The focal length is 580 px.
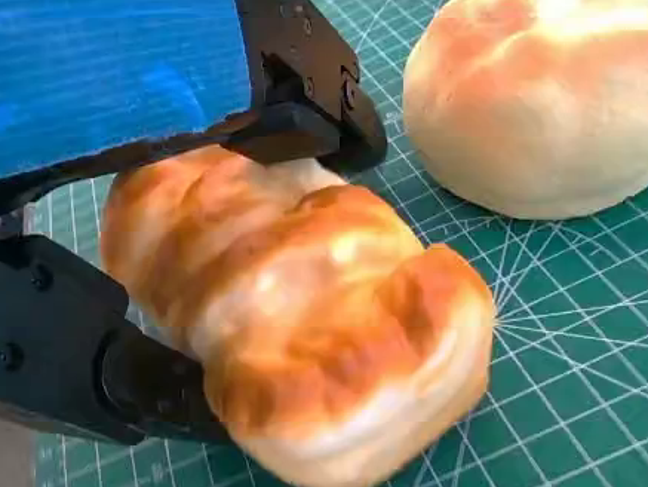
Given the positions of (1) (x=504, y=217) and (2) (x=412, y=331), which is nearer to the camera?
(2) (x=412, y=331)

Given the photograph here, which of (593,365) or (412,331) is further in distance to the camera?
(593,365)

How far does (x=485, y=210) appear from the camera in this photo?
16.3 cm

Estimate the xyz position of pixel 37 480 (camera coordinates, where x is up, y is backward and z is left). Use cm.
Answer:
(-6.2, -14.0, 7.4)

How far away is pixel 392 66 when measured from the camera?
0.704ft

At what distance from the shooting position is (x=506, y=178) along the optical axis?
0.494 ft

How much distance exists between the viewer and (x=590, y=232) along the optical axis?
150 millimetres

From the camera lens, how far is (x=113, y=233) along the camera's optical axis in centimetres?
12.0

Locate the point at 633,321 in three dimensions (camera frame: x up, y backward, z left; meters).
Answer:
(-0.017, -0.132, -0.067)

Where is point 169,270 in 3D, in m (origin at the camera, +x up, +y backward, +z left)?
(-0.006, -0.115, 0.031)

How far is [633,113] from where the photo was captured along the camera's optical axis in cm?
13.5

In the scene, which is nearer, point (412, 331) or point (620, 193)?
point (412, 331)

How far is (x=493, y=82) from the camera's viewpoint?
0.141 meters

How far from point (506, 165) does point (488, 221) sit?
18 mm

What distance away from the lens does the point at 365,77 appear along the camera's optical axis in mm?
215

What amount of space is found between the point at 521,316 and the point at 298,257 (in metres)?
0.062

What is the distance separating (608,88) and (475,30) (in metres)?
0.034

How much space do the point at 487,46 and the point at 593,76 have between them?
0.025m

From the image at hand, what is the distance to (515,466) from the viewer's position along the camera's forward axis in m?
0.118

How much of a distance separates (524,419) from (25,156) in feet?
0.358

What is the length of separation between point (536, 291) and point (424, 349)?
64mm
